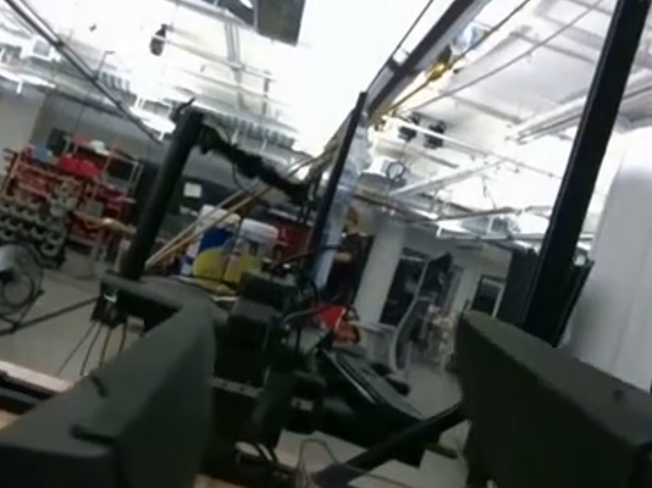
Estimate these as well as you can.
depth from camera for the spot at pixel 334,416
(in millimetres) 991 mm or so.
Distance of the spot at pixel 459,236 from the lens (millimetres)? Estimated at 5063 mm.
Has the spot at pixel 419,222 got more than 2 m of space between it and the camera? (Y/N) Y
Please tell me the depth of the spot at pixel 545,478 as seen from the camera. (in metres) Maybe 0.078 m.
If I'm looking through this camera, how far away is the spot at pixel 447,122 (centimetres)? I'd say 482.2 cm.
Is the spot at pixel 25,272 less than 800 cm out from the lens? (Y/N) Y
